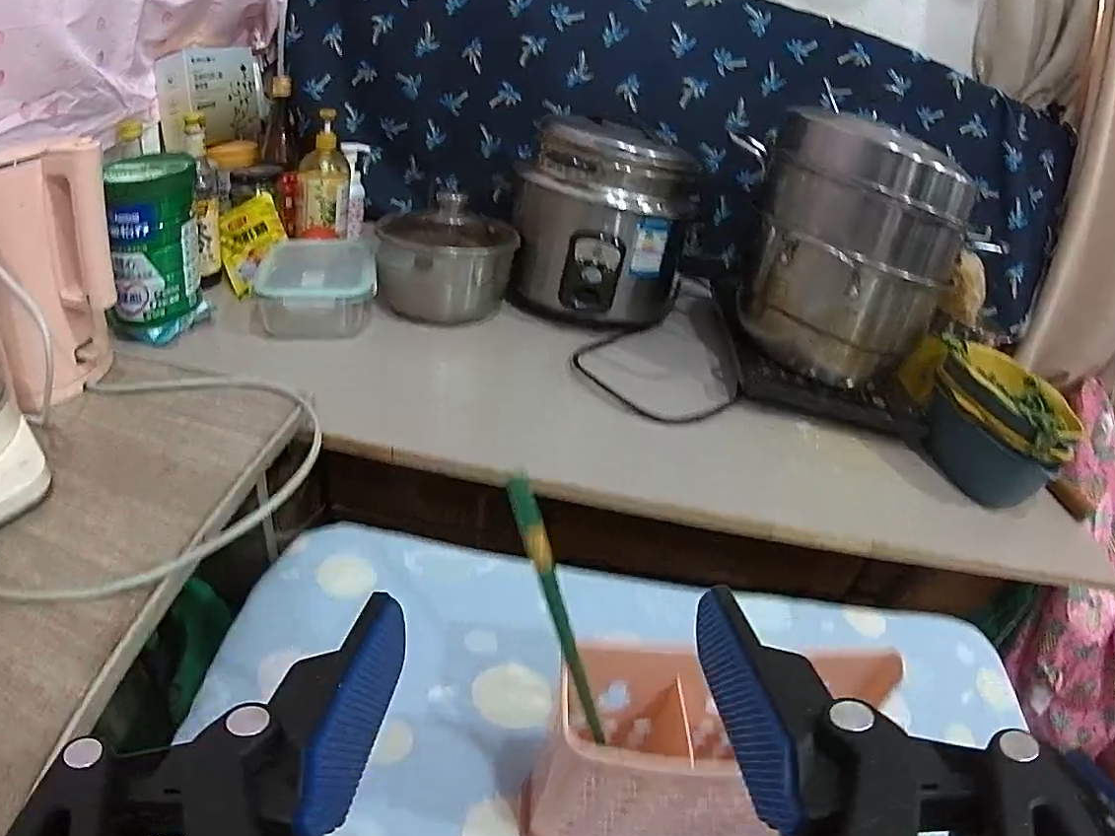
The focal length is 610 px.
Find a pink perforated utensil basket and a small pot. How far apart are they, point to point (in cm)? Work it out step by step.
Pink perforated utensil basket: pixel (592, 802), depth ≈ 24.8 cm
Small pot: pixel (444, 264), depth ≈ 69.7 cm
Offset across the image ≈ 40.6 cm
Depth offset = 69.7 - 24.8 = 44.9 cm
Straight-line distance = sqrt(offset across the image^2 + depth offset^2) = sqrt(40.6^2 + 44.9^2) = 60.5 cm
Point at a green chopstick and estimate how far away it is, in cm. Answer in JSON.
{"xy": [575, 664], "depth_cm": 25.3}
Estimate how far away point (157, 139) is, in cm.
69.5
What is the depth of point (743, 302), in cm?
75.0
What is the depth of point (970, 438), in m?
0.614
